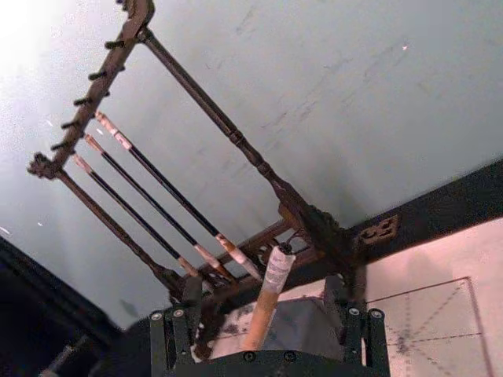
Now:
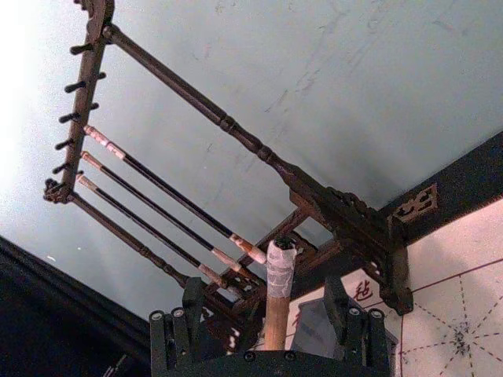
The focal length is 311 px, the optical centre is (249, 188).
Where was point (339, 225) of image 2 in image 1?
[316, 238]
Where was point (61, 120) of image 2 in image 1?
[75, 103]
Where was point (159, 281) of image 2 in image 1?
[121, 268]
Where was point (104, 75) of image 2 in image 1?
[124, 68]
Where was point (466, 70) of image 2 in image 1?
[435, 127]
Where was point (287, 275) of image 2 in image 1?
[284, 275]
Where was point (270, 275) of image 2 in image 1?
[270, 274]
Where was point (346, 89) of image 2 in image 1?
[337, 122]
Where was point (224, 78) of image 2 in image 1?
[230, 91]
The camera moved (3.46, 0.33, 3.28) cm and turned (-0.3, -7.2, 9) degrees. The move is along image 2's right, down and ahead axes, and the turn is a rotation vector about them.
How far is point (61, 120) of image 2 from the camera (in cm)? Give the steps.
Same point in image 1: (75, 103)
Lens distortion: small
With the camera's turn undone = (75, 103) rotated by (0.3, 7.2, -9) degrees = (113, 130)
Parallax in x = 113 - 61 = 52 px
Pixels from centre = 113 - 249 = -136 px
Depth = (focal length * move right - pixels from centre * move ahead) / parallax = (311 * 3.46 - (-136) * 3.28) / 52 = (1076.06 - (-446.08)) / 52 = 1522.14 / 52 = 29.3 cm
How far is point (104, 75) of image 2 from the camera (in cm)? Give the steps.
Same point in image 1: (124, 68)
Lens distortion: small
With the camera's turn undone = (124, 68) rotated by (0.3, 7.2, -9) degrees = (151, 89)
Parallax in x = 151 - 104 = 47 px
Pixels from centre = 151 - 249 = -98 px
Depth = (focal length * move right - pixels from centre * move ahead) / parallax = (311 * 3.46 - (-98) * 3.28) / 47 = (1076.06 - (-321.44)) / 47 = 1397.5 / 47 = 29.7 cm
